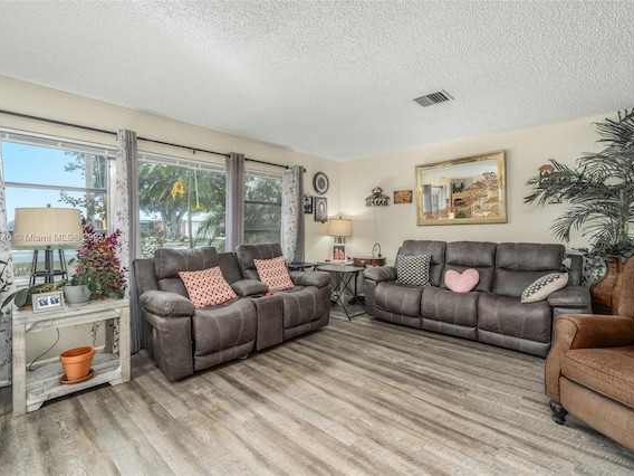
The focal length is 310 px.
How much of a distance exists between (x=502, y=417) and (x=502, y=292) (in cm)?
188

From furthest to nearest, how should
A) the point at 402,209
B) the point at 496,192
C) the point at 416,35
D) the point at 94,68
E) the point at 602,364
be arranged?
1. the point at 402,209
2. the point at 496,192
3. the point at 94,68
4. the point at 416,35
5. the point at 602,364

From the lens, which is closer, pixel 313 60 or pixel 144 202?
pixel 313 60

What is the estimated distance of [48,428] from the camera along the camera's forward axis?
1866 mm

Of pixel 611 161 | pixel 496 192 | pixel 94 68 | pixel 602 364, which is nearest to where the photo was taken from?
pixel 602 364

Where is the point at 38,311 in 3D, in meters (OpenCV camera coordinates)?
(-1.88, 0.49, 2.14)

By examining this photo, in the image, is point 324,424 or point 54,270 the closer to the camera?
point 324,424

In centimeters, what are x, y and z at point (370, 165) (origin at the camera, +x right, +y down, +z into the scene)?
(90, -122, 531)

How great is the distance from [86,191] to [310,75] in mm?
2381

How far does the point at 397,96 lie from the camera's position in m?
2.90

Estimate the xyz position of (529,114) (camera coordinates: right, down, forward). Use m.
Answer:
(2.28, -1.32, 3.36)

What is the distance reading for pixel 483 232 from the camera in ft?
13.6

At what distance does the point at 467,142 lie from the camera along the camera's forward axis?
425cm

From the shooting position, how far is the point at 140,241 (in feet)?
10.4

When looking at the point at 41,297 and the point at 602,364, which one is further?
the point at 41,297

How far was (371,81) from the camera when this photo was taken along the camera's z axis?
260 centimetres

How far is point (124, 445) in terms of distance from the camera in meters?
1.71

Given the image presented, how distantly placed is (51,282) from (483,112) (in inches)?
167

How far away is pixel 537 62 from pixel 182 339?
11.0 ft

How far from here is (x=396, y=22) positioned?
1.87m

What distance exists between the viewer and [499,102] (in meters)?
3.04

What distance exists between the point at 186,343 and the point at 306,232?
2.92 m

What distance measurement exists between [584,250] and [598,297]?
52 cm
